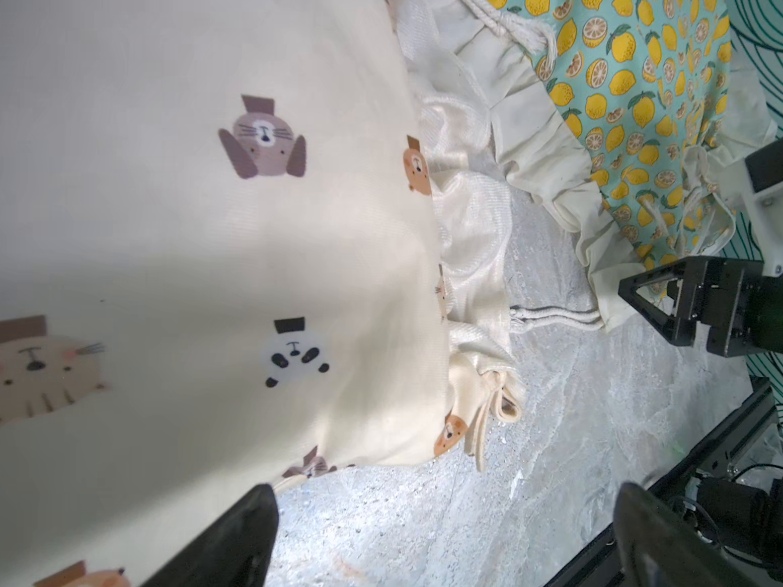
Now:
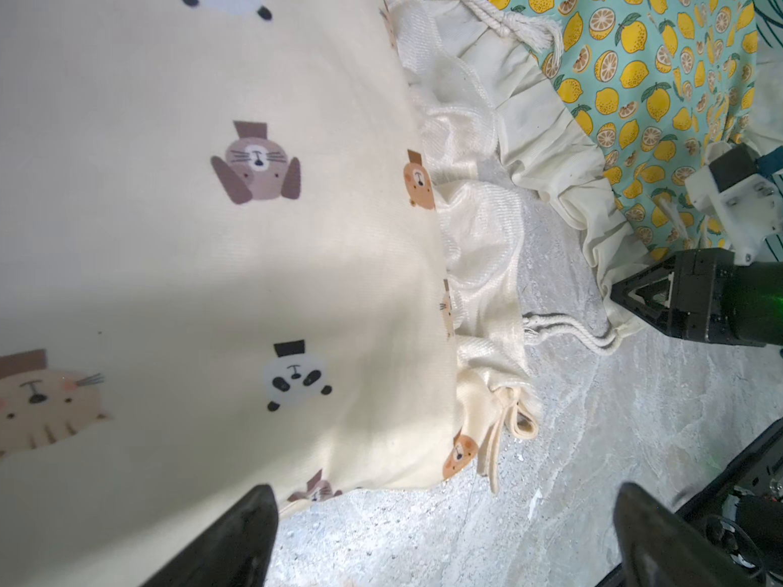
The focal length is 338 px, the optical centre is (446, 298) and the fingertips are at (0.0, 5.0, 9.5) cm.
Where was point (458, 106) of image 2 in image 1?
[453, 98]
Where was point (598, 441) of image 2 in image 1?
[575, 426]
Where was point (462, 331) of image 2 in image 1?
[452, 317]
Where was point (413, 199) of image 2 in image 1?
[412, 184]
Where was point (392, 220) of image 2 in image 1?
[392, 203]
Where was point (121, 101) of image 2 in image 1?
[129, 67]
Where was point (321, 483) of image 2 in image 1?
[317, 459]
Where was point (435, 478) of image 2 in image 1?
[426, 455]
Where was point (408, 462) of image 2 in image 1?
[401, 439]
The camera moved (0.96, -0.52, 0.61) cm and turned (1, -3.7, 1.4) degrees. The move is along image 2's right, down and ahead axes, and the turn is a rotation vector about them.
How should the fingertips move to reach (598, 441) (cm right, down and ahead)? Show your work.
Same point in image 1: (575, 426)
Lens distortion: small
With the camera's turn undone = (575, 426) rotated by (-1, 3.7, -1.4) degrees = (605, 433)
Parallax in y = 433 - 441 = -8 px, too small to triangulate
Depth by eye: about 30.5 cm
Right of the camera: about 13.7 cm
Down from the camera: about 12.0 cm
Offset = (right, down, depth) - fingertips = (13.7, 12.0, 30.5) - (0.0, 5.0, 9.5) = (13.7, 7.0, 21.0) cm
Between the fingers? no
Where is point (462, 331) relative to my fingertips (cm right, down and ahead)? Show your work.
Same point in image 1: (452, 317)
Lens distortion: small, but non-square pixels can throw off triangulation
Depth by eye: about 25.8 cm
Right of the camera: about 1.2 cm
Down from the camera: about 2.3 cm
Offset = (right, down, depth) - fingertips = (1.2, 2.3, 25.8) - (0.0, 5.0, 9.5) = (1.2, -2.7, 16.3) cm
Between the fingers? no
